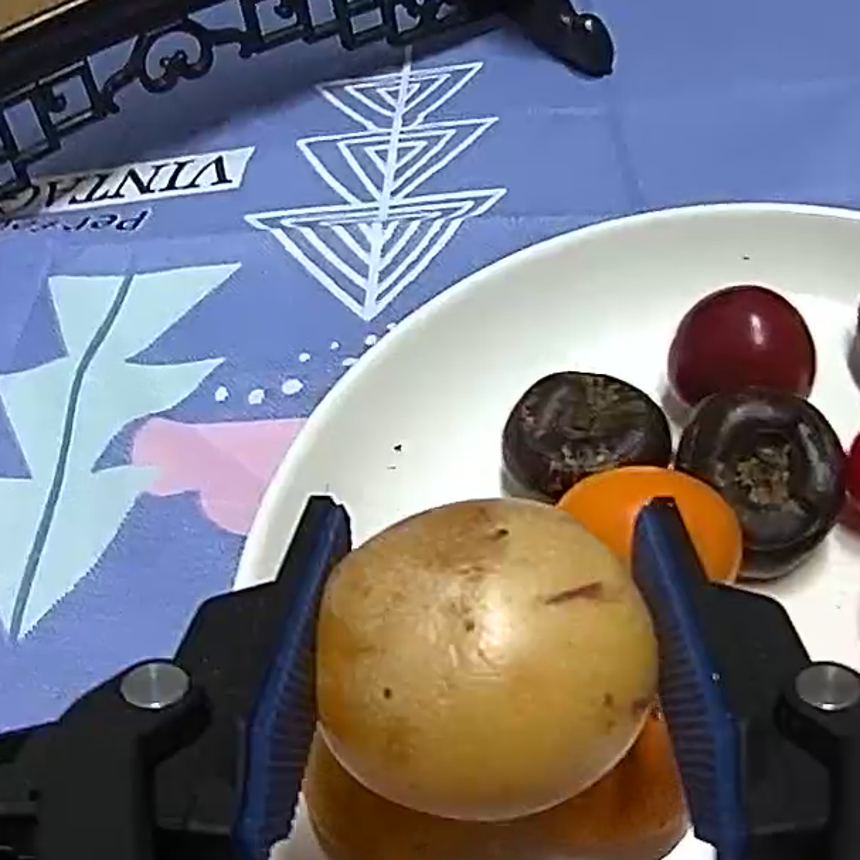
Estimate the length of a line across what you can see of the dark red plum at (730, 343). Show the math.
Physical size ≈ 3.7 cm
Endpoints: (669, 349), (810, 337)
Size in pixels = √((810 - 669)² + (349 - 337)²) = 142 px
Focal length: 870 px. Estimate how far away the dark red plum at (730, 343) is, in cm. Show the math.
Depth = focal length · physical size / size in pixels = 870 · 3.7 / 142 = 22.7 cm
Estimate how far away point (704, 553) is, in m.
0.17
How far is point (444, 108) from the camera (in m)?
0.41
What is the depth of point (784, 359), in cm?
21.2
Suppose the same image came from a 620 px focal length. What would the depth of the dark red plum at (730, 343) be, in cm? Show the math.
Depth = focal length · physical size / size in pixels = 620 · 3.7 / 142 = 16.2 cm
